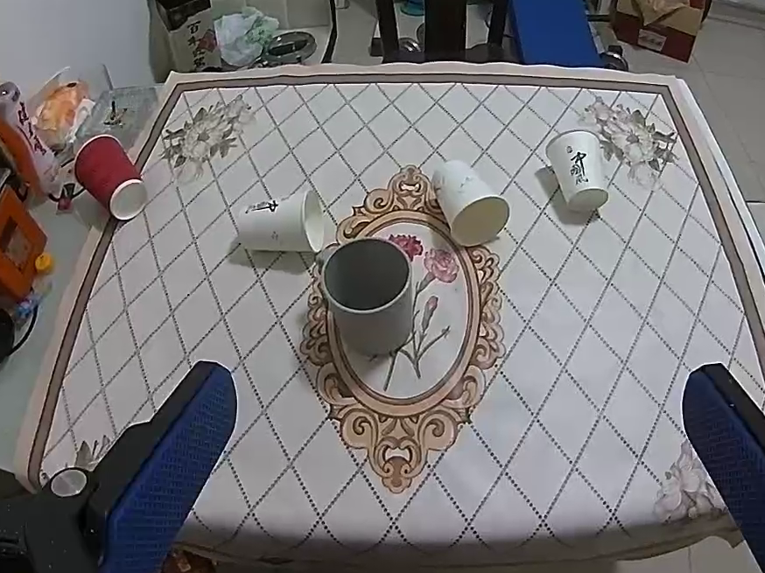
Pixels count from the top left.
Would light from a torch held at the mug at pixel (367, 288) have to travel right or left across the picture to reach the red cup at pixel (104, 169)? Answer: left
Which way in the image should the red cup at pixel (104, 169) be dragged so it ends up nearer the mug at pixel (367, 288), left or right? Answer: right
If each object's y is its pixel distance from the top edge of the image, which is nearer zero, the red cup at pixel (104, 169) or the mug at pixel (367, 288)? Answer: the red cup
